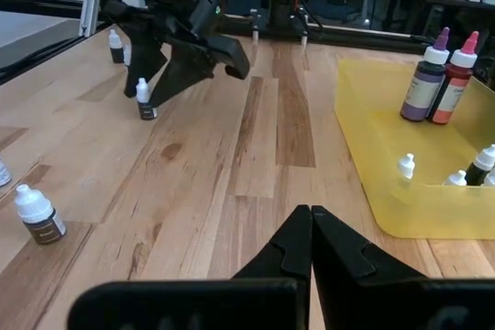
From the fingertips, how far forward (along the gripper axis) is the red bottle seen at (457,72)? 30.3 centimeters
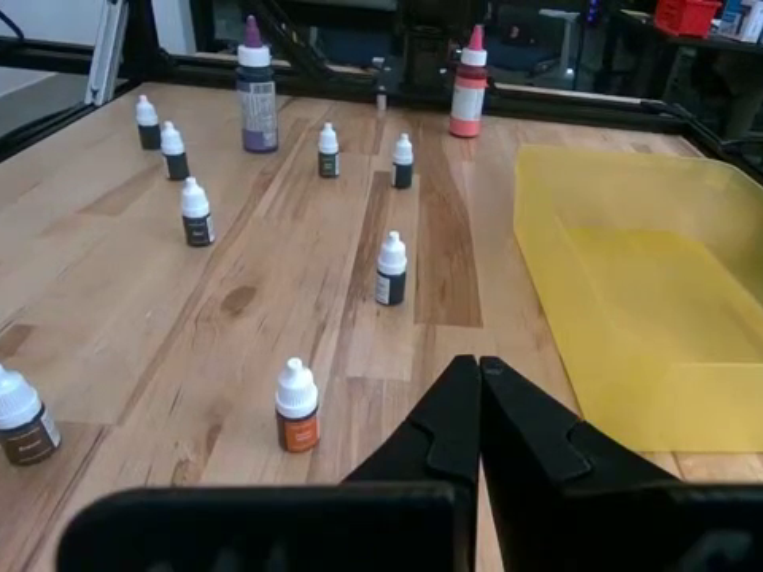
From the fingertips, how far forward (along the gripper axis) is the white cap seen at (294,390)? 9.9 centimeters
